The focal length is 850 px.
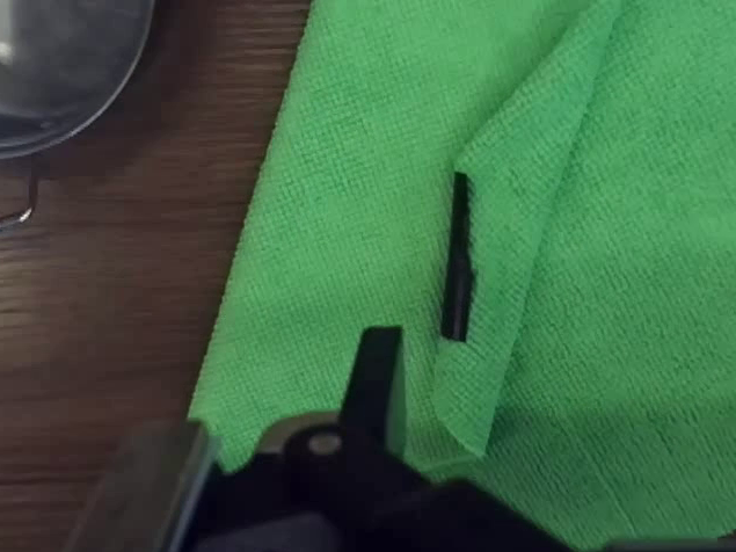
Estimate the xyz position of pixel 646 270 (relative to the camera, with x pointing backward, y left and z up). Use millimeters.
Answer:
(-272, -92, 2)

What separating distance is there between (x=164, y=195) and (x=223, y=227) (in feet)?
0.070

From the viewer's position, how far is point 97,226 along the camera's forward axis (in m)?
0.299

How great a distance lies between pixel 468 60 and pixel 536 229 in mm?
57

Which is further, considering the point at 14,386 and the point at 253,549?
the point at 14,386

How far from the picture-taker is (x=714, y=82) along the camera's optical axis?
9.88 inches

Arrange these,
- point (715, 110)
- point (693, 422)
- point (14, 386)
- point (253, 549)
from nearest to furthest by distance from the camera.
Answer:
1. point (253, 549)
2. point (715, 110)
3. point (693, 422)
4. point (14, 386)

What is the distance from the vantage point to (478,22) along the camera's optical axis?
25.5 centimetres

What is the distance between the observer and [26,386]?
0.321 m

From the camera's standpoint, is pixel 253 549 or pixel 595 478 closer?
pixel 253 549

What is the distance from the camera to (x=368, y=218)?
0.917ft

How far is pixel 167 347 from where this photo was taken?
12.13 inches

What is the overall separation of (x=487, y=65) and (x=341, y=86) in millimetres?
46

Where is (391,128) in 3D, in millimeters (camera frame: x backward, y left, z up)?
(-270, -8, 47)

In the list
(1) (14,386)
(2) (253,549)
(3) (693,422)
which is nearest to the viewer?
(2) (253,549)

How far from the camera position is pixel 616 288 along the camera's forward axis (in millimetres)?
276

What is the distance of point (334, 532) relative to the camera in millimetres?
108

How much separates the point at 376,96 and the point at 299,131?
2.7 cm

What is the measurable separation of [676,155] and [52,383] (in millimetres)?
227

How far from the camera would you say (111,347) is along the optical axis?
0.311 meters

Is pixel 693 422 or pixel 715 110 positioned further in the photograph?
pixel 693 422

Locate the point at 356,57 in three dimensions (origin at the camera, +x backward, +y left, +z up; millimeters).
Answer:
(-263, 3, 67)

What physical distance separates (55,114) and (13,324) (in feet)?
0.272
